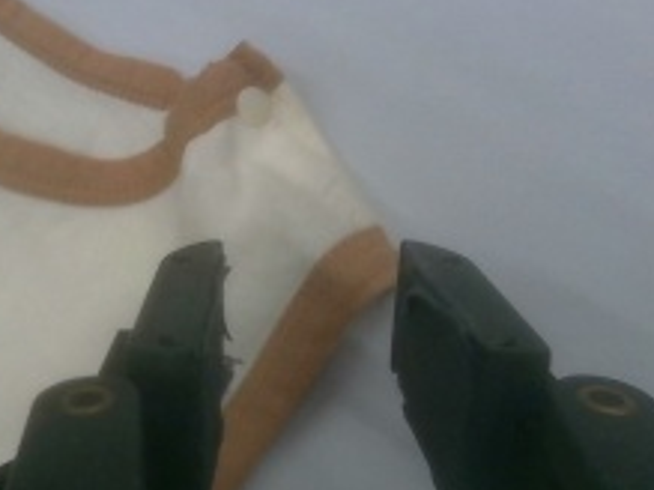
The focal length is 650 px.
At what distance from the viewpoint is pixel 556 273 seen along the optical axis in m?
0.147

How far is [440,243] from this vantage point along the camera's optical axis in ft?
0.488

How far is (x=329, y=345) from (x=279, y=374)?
0.011 meters

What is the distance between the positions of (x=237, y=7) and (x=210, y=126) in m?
0.050

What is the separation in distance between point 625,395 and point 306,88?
0.374 ft

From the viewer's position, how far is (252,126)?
138mm

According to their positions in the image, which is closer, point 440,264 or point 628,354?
point 440,264

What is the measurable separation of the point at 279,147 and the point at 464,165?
0.047m

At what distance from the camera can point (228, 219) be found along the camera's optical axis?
12.9 cm

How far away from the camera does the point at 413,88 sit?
0.165 meters

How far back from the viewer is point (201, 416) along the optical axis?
0.072m

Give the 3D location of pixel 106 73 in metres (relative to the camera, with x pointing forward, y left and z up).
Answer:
(0.162, 0.057, 0.044)

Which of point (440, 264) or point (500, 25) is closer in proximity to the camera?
point (440, 264)

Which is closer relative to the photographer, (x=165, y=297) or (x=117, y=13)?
(x=165, y=297)

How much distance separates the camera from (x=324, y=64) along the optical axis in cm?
16.7

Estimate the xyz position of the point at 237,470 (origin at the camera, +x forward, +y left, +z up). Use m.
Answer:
(0.127, 0.018, -0.045)

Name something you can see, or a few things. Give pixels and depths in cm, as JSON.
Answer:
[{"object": "snap-buttoned neckline", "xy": [70, 162], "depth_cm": 15.2}, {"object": "brown sleeve hem", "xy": [294, 342], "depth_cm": 11.9}]

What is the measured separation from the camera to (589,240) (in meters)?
0.150
